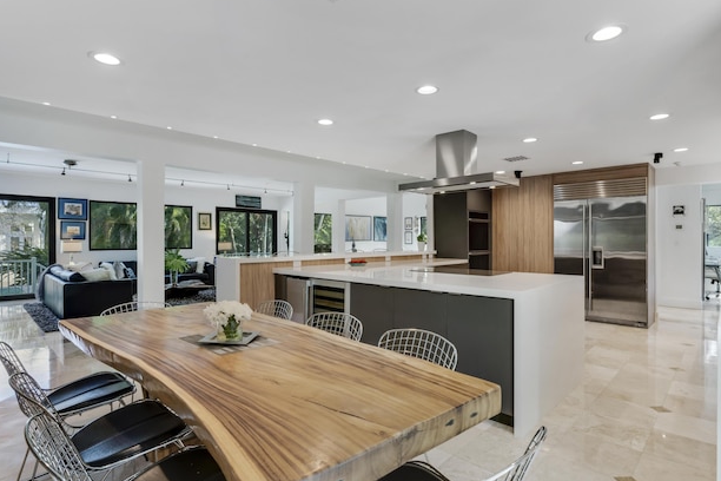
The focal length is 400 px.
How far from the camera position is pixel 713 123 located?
361cm

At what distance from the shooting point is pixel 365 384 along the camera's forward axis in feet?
4.51

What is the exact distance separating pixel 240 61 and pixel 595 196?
17.9 feet

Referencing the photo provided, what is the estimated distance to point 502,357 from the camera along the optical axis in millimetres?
2625

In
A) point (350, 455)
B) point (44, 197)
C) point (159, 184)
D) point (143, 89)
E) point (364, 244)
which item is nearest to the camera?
point (350, 455)

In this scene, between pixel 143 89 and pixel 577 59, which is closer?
pixel 577 59

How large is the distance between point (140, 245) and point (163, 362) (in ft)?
11.0

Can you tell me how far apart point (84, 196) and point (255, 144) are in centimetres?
606

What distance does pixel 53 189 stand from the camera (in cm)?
805

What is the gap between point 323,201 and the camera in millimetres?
11610

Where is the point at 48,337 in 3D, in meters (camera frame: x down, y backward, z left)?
(1.22, -5.00, 3.89)

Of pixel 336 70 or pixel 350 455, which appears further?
pixel 336 70

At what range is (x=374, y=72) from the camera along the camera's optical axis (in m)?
2.54

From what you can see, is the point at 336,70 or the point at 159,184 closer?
the point at 336,70

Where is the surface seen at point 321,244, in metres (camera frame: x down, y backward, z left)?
(0.13, -12.38, 1.22)

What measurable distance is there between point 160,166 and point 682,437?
212 inches

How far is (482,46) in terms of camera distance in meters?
2.18

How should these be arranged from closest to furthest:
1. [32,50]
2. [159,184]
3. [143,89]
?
[32,50]
[143,89]
[159,184]

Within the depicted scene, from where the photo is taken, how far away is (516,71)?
2489 mm

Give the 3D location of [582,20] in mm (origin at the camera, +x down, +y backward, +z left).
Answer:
(-1055, -1899, -1068)

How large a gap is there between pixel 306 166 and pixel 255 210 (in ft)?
17.1

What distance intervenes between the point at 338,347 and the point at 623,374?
3.18m

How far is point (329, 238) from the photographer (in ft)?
41.6
